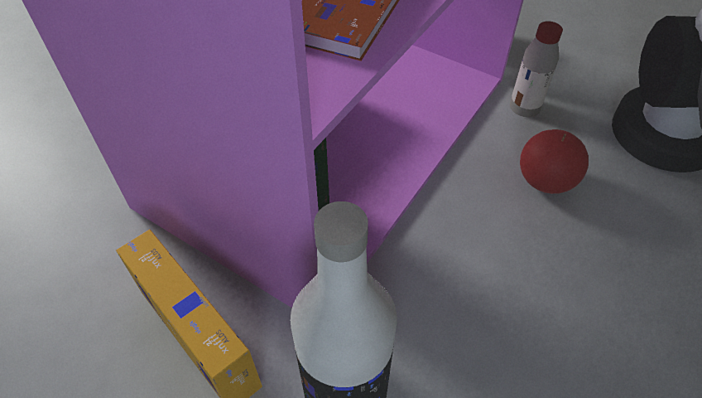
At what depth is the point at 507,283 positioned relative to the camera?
628 mm

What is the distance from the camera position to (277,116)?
371 mm

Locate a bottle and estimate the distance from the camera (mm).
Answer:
(536, 70), 728 mm

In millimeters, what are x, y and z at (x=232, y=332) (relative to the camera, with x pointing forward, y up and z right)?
(495, -118, -105)

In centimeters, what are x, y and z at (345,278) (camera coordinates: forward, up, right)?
(32.9, -4.6, -0.3)

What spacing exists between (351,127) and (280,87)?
42.1 cm

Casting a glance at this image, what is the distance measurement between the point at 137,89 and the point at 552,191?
47.9cm

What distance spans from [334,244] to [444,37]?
61.0 cm

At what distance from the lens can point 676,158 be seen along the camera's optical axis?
705mm

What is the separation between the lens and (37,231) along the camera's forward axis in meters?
0.673

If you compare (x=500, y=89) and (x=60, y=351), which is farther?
(x=500, y=89)

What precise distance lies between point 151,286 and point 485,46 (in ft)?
1.826

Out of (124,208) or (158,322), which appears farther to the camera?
(124,208)

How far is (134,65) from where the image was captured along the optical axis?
0.434m

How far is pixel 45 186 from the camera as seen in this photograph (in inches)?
28.18

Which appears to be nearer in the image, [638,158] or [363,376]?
[363,376]

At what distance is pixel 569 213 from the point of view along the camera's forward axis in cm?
68.7

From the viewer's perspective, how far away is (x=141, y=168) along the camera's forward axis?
1.901ft
